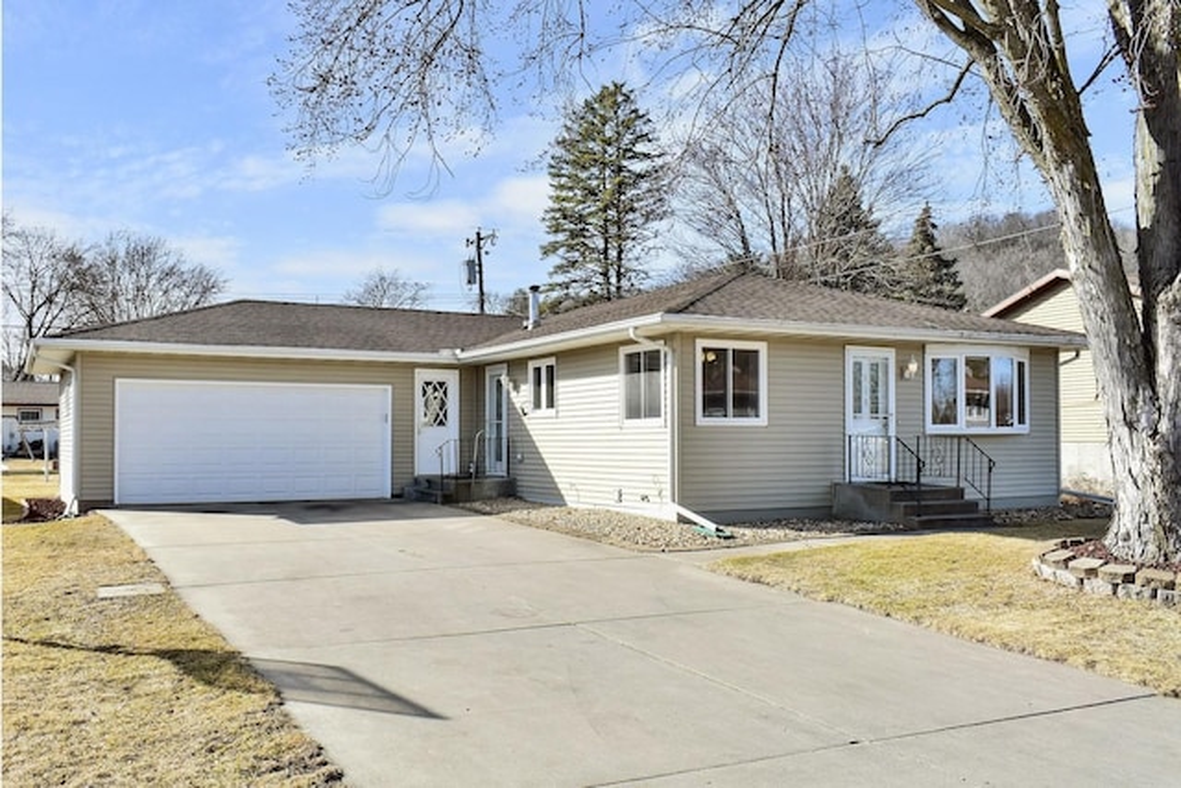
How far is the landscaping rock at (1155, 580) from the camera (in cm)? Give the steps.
Edge pixels: (1135, 576), (1180, 581)
True size ≈ 36.1 cm
Apparent size = √((1180 − 1135)² + (581 − 576)²) = 45 px
Focal length ≈ 950 px
Distance from the camera = focal length × true size / apparent size = 950 × 36.1 / 45 = 762.1 cm
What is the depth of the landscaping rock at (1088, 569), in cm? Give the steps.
Edge pixels: (1066, 564), (1106, 564)
True size ≈ 33.1 cm
Apparent size = 1106 − 1066 = 40 px
Distance from the camera = focal length × true size / apparent size = 950 × 33.1 / 40 = 786.1 cm
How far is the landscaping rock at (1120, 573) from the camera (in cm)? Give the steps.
Edge pixels: (1098, 572), (1135, 574)
True size ≈ 30.3 cm
Apparent size = √((1135 − 1098)² + (574 − 572)²) = 37 px
Distance from the camera = focal length × true size / apparent size = 950 × 30.3 / 37 = 778.0 cm
